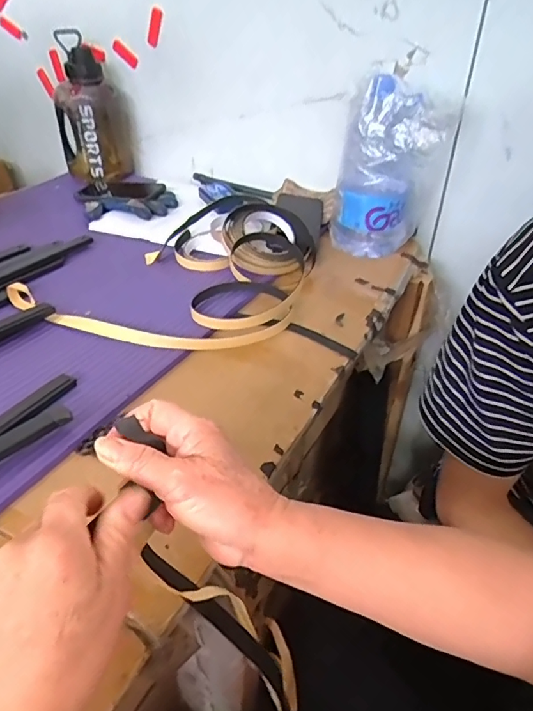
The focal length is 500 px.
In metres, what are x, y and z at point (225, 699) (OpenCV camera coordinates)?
(-0.043, 0.366, 0.536)

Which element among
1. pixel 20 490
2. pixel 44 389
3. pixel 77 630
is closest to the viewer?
pixel 77 630

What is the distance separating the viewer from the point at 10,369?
54.5cm

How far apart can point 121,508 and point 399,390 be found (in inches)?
30.71

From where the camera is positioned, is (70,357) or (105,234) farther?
(105,234)

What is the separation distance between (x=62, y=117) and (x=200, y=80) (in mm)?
295

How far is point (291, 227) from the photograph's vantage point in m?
0.785

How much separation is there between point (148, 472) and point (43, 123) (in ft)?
3.964

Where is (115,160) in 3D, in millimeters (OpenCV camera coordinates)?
(-315, -408, 1056)

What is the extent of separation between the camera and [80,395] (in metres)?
0.515

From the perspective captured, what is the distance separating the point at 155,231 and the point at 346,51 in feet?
1.393

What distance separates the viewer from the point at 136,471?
11.17 inches

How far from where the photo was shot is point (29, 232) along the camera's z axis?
0.856 metres

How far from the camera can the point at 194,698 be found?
1.869 ft

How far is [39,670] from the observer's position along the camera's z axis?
196 millimetres

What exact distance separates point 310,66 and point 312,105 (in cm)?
5.9

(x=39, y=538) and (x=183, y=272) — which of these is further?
(x=183, y=272)

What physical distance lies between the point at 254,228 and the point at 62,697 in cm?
70.6

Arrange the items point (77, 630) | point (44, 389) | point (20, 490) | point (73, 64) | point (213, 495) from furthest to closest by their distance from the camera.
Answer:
point (73, 64) → point (44, 389) → point (20, 490) → point (213, 495) → point (77, 630)

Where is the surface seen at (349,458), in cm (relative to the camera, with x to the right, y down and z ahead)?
(16.7, 20.7, 101.9)

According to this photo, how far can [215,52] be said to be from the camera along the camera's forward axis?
910 mm

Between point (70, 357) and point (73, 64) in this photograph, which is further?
point (73, 64)

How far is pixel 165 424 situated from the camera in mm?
313
